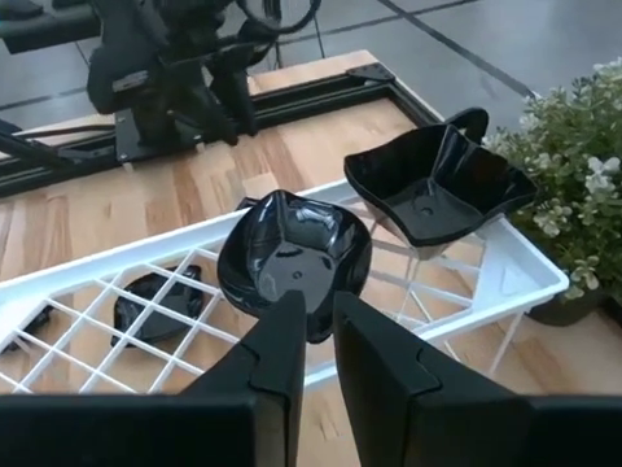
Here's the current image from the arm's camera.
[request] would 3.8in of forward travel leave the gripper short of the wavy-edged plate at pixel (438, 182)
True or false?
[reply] true
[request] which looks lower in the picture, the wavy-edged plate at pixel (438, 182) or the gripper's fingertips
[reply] the gripper's fingertips
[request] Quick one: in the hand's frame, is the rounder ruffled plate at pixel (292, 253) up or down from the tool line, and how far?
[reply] down: 1.5in
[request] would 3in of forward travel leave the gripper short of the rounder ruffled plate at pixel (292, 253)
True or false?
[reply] true
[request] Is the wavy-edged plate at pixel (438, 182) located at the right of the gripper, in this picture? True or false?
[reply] true
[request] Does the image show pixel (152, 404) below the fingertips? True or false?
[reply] true
